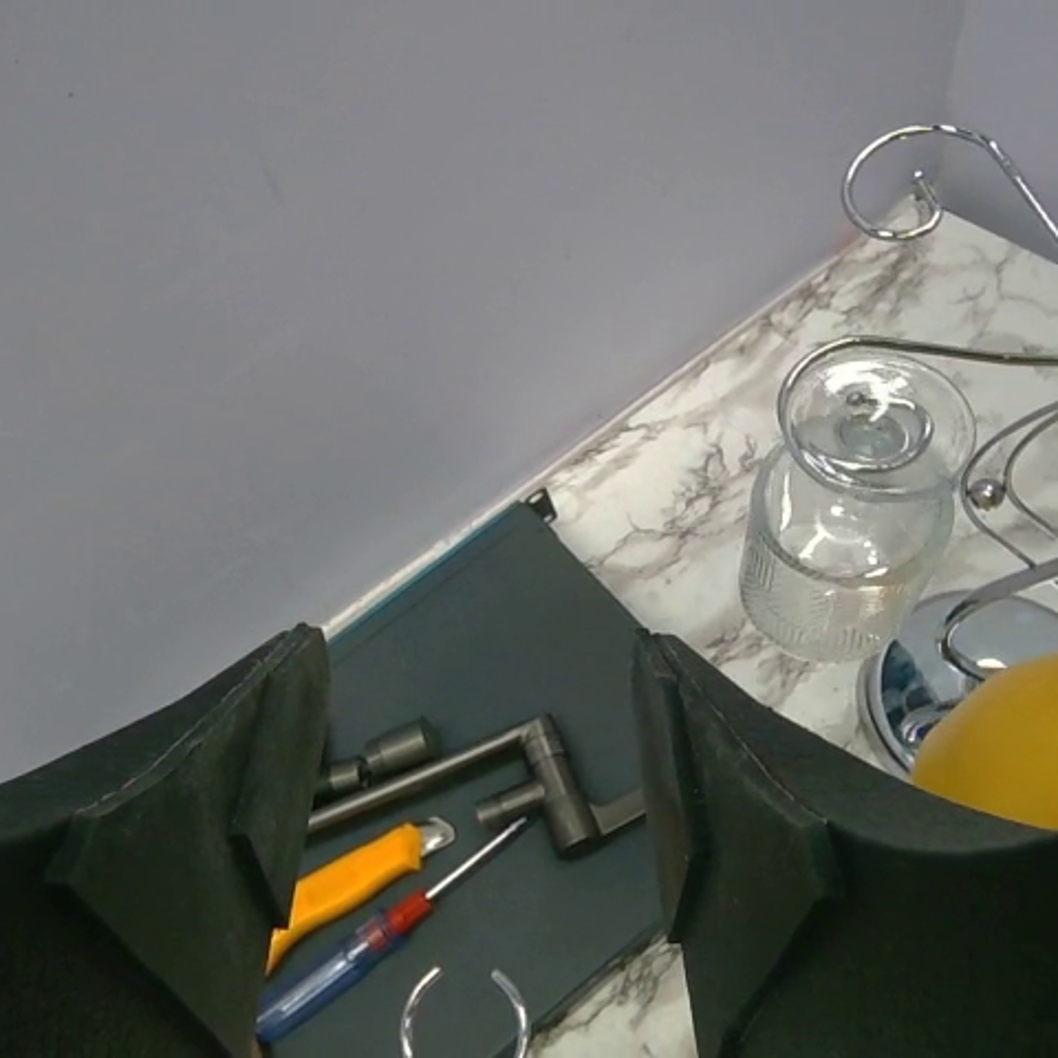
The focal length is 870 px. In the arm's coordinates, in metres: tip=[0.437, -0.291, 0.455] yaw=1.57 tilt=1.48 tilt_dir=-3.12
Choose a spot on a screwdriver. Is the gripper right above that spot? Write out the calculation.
Screwdriver: at (285, 1008)
Going straight down, the gripper lands at: (671, 981)
Gap right in the image: about -0.218 m
Gap up in the image: about -0.010 m
Image right, in the arm's axes = (cos(yaw), sin(yaw)) = (cos(1.57), sin(1.57)) = (0.001, 1.000)
Image up, in the arm's axes = (-sin(yaw), cos(yaw)) = (-1.000, 0.001)
Move = gap right * image right + gap up * image up = -0.218 * (0.001, 1.000) + (-0.010) * (-1.000, 0.001) = (0.010, -0.218) m
Goal = tip + move = (0.437, -0.291) + (0.010, -0.218) = (0.447, -0.509) m
Distance to move = sqrt(0.010^2 + (-0.218)^2) = 0.218 m
Lined up (within 0.02 m)? 0.218 >= 0.02, so no
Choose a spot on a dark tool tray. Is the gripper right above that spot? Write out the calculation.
Dark tool tray: at (505, 633)
Going straight down, the gripper lands at: (671, 981)
Gap right in the image: about -0.090 m
Gap up in the image: about 0.217 m
Image right, in the arm's axes = (cos(yaw), sin(yaw)) = (cos(1.57), sin(1.57)) = (0.001, 1.000)
Image up, in the arm's axes = (-sin(yaw), cos(yaw)) = (-1.000, 0.001)
Move = gap right * image right + gap up * image up = -0.090 * (0.001, 1.000) + 0.217 * (-1.000, 0.001) = (-0.217, -0.090) m
Goal = tip + move = (0.437, -0.291) + (-0.217, -0.090) = (0.220, -0.381) m
Distance to move = sqrt((-0.217)^2 + (-0.090)^2) = 0.235 m
Lined up (within 0.02 m)? 0.235 >= 0.02, so no
